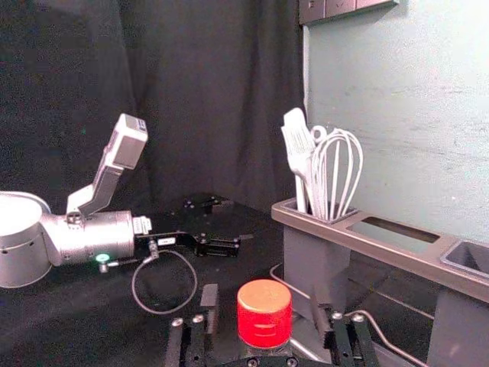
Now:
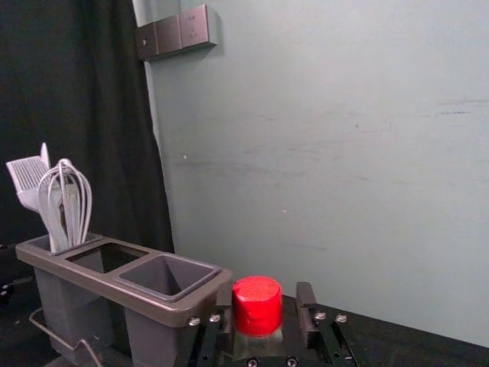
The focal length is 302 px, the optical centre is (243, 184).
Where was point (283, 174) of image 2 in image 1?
[461, 157]
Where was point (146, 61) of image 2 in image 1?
[305, 25]
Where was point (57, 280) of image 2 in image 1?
[322, 246]
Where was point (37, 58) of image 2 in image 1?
[213, 23]
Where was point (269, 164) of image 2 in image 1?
[443, 144]
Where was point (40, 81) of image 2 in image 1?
[213, 46]
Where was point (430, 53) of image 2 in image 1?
out of view
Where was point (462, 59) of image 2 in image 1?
out of view
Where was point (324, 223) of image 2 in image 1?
out of view
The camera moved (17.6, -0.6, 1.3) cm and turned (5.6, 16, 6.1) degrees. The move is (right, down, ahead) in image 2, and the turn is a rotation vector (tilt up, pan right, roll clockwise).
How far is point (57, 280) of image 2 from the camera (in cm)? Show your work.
Match in image 1: (322, 246)
Lens distortion: small
Without the rotation = (322, 246) rotated by (-5.6, -16, -6.1) degrees = (244, 271)
Disparity in x = 244 - 57 = 187 px
Pixels from centre = 244 - 243 = 1 px
Depth = (focal length · move right - pixels from centre · move ahead) / disparity = (302 · 17.6 - 1 · 1.3) / 187 = (5315.2 - 1.3) / 187 = 5313.9 / 187 = 28.4 cm
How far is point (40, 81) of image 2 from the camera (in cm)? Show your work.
Match in image 1: (213, 46)
Lens distortion: small
Without the rotation = (213, 46) rotated by (-5.6, -16, -6.1) degrees = (112, 80)
Disparity in x = 112 - 40 = 72 px
Pixels from centre = 112 - 243 = -131 px
Depth = (focal length · move right - pixels from centre · move ahead) / disparity = (302 · 17.6 - (-131) · 1.3) / 72 = (5315.2 - (-170.3)) / 72 = 5485.5 / 72 = 76.2 cm
